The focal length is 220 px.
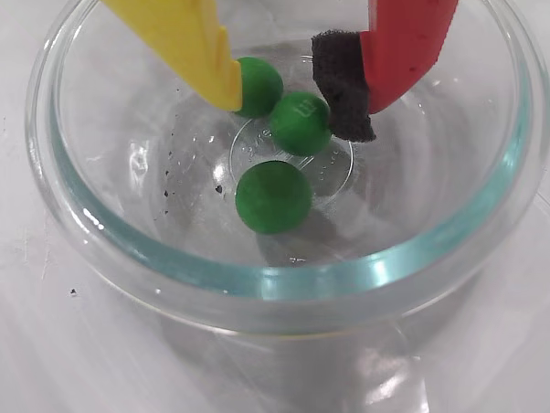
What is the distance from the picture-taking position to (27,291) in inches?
3.88

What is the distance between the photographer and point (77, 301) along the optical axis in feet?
0.321

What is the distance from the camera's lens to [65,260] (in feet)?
0.335

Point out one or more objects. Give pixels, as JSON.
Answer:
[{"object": "glass dish", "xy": [287, 283]}]

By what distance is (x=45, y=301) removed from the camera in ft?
0.321

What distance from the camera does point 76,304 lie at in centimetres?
9.8
